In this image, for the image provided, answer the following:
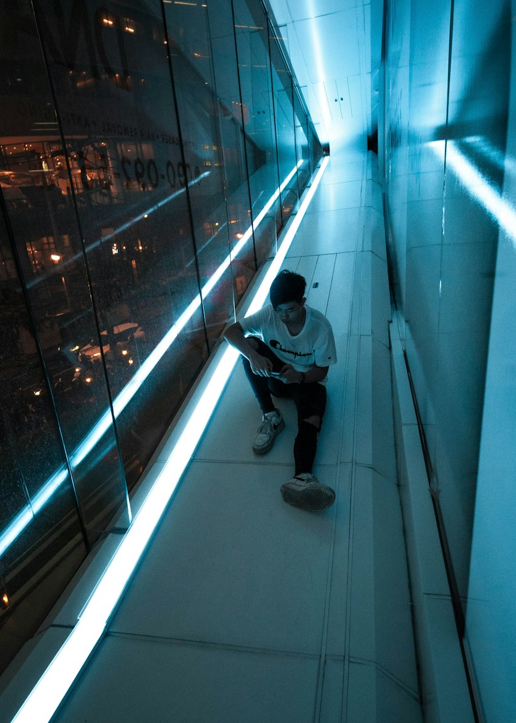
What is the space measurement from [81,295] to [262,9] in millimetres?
7034

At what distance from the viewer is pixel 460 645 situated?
1396mm

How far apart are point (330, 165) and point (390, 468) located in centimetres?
1765

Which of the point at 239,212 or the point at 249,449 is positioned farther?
the point at 239,212

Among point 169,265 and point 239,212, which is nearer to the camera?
point 169,265

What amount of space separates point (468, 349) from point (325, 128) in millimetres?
19972

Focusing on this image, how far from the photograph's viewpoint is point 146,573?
1968 millimetres

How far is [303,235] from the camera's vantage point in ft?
23.7

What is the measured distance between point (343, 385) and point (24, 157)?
2.28m

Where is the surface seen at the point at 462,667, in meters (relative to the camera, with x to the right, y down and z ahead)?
(0.61, 0.91, 1.32)

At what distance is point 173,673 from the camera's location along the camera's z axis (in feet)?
5.14

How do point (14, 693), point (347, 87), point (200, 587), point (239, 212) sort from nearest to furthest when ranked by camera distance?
point (14, 693) < point (200, 587) < point (239, 212) < point (347, 87)

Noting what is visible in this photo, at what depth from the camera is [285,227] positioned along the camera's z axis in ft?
25.4

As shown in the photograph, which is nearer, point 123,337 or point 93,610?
point 93,610

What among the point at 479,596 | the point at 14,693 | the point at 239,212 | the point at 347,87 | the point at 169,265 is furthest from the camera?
the point at 347,87

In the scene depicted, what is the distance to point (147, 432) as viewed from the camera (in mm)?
2668

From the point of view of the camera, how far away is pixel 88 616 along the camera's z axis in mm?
1737

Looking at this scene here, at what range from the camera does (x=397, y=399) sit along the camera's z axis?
289 cm

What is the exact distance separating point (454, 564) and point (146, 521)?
1417 millimetres

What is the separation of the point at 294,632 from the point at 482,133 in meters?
1.76

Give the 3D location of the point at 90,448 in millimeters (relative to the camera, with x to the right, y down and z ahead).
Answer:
(-825, 427, 2130)

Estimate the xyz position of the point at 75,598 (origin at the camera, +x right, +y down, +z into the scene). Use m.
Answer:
(-0.76, 0.99, 1.82)

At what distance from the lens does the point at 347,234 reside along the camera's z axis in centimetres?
673
